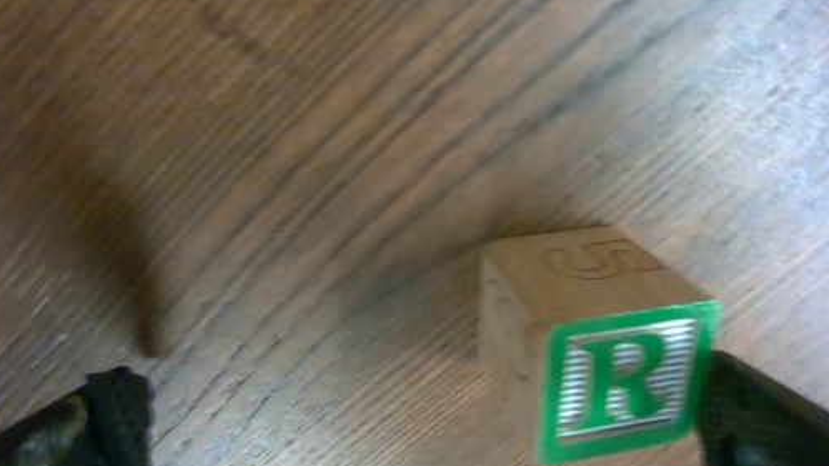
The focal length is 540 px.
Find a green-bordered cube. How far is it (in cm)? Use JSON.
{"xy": [598, 323], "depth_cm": 8.4}
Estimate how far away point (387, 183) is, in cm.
10.1
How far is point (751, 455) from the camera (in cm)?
7.9
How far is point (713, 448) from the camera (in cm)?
8.8
